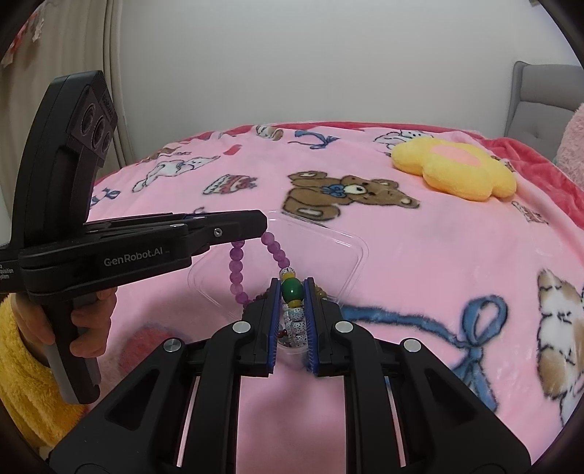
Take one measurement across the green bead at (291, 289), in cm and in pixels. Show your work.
True size ≈ 1.2 cm
Edge pixels: (289, 277), (293, 299)
Size in pixels = √((293 − 289)² + (299 − 277)²) = 22 px
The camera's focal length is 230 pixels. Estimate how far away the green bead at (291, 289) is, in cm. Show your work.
Depth = focal length × true size ÷ size in pixels = 230 × 1.2 ÷ 22 = 12.5 cm
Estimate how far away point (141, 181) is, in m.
0.58
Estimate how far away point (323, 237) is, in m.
0.27
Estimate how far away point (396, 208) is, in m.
0.31
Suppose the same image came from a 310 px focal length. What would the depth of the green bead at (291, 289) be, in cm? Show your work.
Depth = focal length × true size ÷ size in pixels = 310 × 1.2 ÷ 22 = 16.9 cm
